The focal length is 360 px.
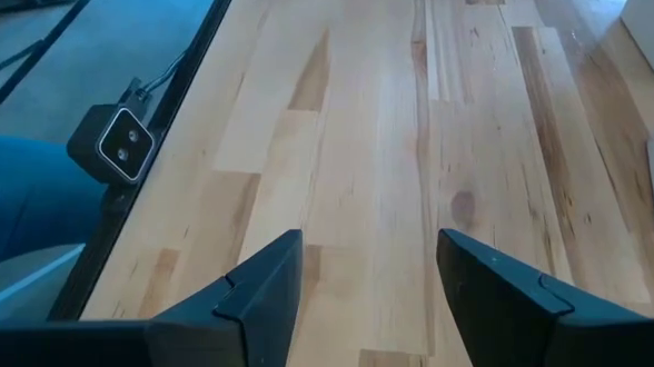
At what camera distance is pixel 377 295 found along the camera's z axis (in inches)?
9.09

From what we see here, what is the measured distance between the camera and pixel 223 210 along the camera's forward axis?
0.904 feet

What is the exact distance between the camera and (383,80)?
33.7cm

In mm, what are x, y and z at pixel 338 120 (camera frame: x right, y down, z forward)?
(11, -55, 315)

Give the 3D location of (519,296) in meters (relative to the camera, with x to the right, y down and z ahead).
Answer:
(0.036, 0.021, 0.065)

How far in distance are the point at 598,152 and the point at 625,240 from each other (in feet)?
0.246

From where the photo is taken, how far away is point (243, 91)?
345 mm

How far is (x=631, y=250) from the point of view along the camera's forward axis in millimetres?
230

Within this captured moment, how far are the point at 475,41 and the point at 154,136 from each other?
316 mm

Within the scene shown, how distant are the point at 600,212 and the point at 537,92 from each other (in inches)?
4.79

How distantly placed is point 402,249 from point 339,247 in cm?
4.3

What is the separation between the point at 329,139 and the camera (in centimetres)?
30.4

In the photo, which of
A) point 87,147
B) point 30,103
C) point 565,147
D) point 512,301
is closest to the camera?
point 512,301

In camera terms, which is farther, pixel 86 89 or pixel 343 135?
pixel 86 89

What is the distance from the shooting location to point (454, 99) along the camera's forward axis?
316 millimetres

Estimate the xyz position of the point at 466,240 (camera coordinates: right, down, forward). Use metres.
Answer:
(0.037, 0.015, 0.093)

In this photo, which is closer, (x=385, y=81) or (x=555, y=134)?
(x=555, y=134)

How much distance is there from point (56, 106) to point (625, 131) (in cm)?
200.6

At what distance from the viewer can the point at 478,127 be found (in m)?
0.297

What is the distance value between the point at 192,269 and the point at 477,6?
1.275 ft

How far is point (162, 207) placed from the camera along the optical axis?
0.281m

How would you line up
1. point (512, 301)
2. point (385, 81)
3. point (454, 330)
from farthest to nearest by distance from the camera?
point (385, 81), point (454, 330), point (512, 301)

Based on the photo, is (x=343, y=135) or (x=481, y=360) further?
(x=343, y=135)
